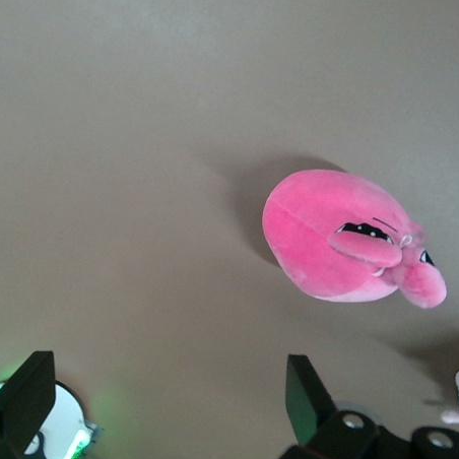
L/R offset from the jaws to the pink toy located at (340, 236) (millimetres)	right by 146
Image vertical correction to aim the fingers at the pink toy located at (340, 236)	up
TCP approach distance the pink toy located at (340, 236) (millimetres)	210
